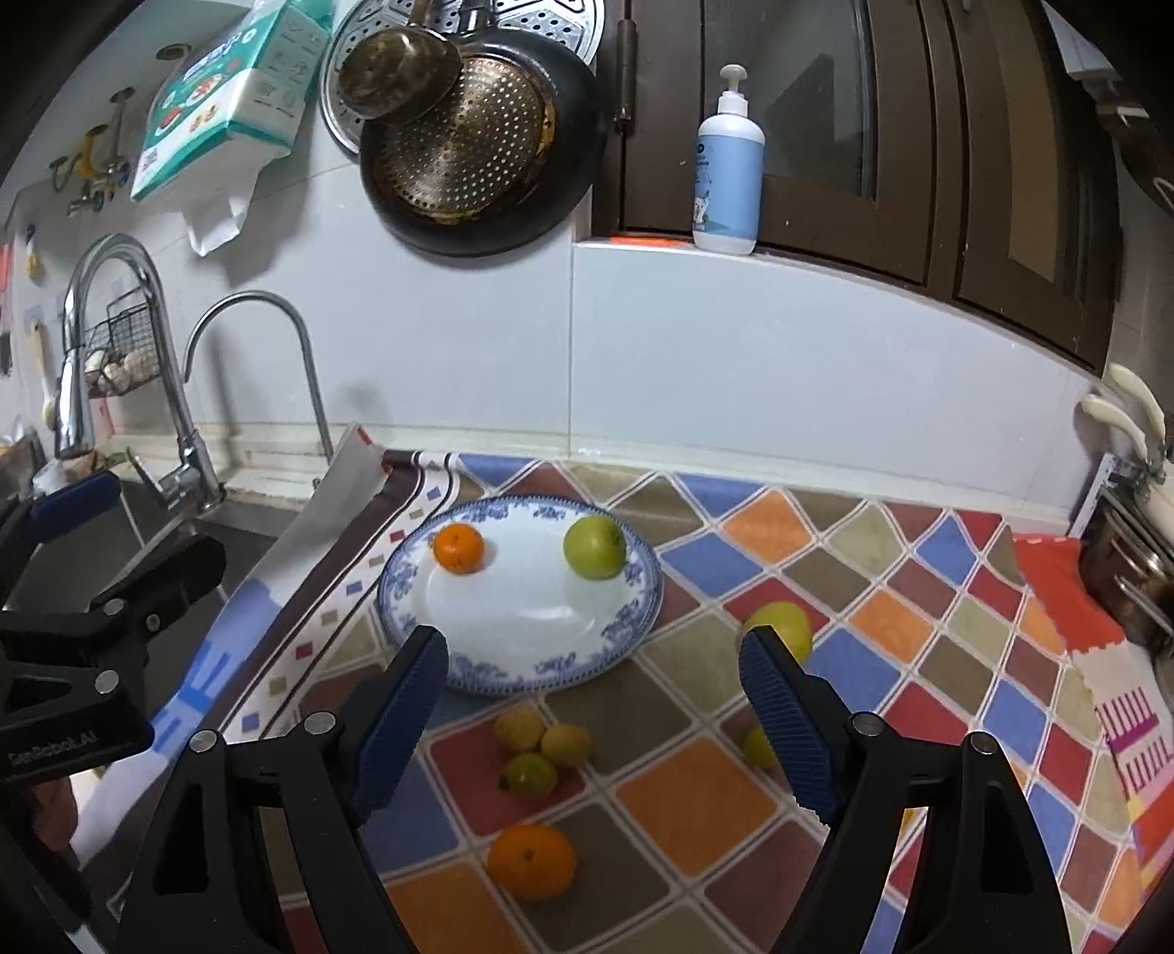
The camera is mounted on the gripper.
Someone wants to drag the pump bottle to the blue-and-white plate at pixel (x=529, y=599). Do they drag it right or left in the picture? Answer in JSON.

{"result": "left"}

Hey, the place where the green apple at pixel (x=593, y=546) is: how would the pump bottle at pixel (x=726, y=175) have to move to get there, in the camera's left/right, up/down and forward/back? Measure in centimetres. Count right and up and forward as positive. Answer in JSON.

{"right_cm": -11.1, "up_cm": -30.6, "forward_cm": 4.2}

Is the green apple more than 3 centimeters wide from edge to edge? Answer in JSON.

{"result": true}

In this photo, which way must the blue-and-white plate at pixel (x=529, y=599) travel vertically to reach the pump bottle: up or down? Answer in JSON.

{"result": "up"}

